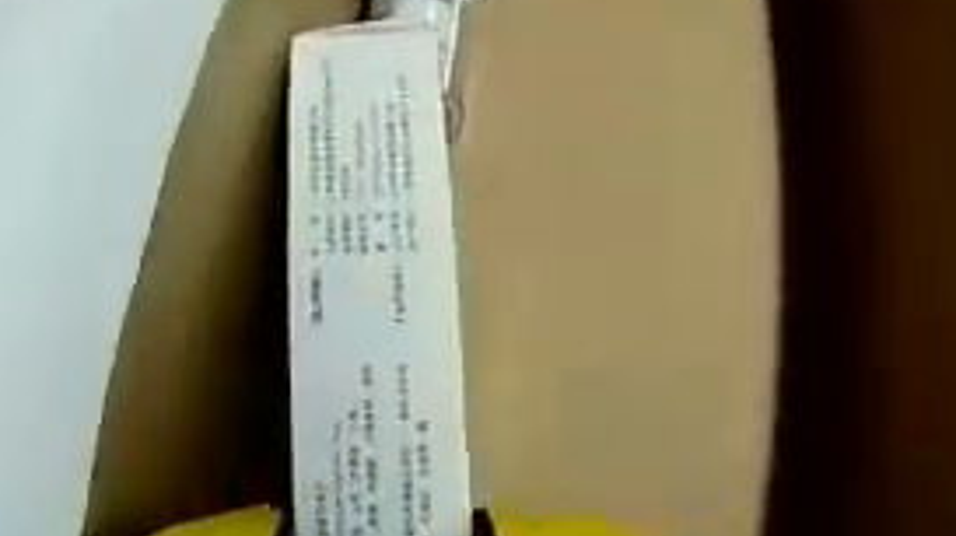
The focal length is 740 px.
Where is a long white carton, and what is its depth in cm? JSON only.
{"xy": [376, 401], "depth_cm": 11.2}
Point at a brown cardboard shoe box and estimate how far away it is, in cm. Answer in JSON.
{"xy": [845, 190], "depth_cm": 16.9}
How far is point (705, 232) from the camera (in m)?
0.179
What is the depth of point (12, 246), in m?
0.193
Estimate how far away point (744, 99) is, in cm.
19.3
